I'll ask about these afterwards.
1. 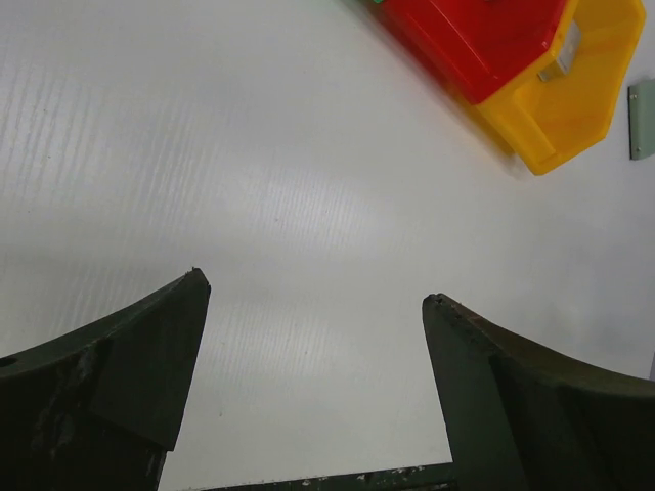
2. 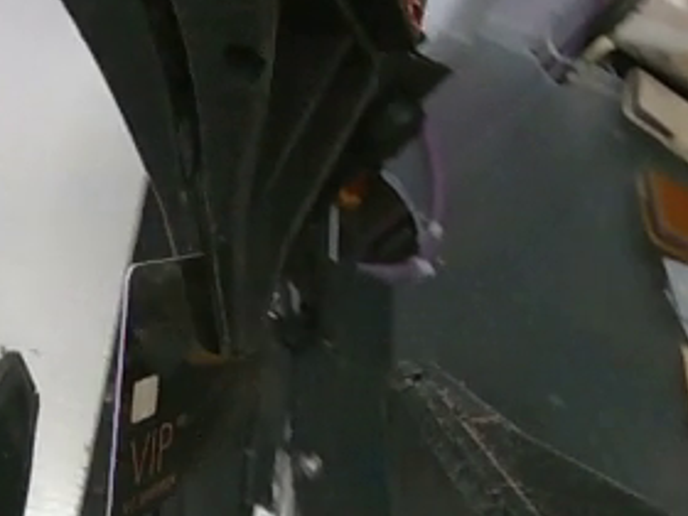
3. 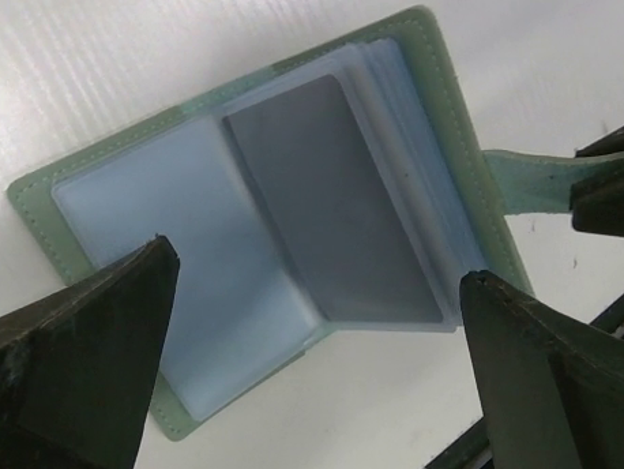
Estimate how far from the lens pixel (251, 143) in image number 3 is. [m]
Roughly 0.181 meters.
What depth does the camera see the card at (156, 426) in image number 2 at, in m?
Roughly 0.197 meters.
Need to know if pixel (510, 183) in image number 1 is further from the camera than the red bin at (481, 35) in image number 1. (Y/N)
Y.
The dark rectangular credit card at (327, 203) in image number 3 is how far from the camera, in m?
Roughly 0.173 meters.
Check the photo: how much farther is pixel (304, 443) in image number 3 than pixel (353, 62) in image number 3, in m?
Roughly 0.080 meters.
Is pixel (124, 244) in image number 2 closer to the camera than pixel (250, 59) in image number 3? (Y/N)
N.
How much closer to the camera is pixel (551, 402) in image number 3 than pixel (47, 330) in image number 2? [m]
0.366 meters.
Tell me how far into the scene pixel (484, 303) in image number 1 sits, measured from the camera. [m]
Roughly 0.422 meters.
